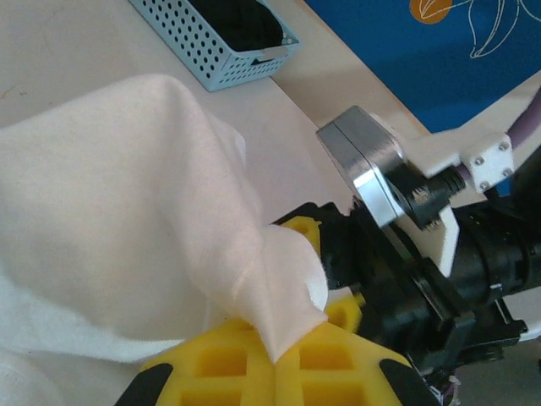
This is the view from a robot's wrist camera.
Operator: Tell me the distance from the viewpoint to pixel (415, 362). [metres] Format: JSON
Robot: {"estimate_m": 0.149}
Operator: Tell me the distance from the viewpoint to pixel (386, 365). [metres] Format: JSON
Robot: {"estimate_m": 0.062}
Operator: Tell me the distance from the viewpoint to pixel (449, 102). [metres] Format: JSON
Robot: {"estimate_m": 0.562}
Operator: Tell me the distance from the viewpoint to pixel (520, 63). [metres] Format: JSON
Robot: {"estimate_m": 0.494}
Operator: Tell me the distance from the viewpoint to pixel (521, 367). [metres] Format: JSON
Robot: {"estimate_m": 0.578}
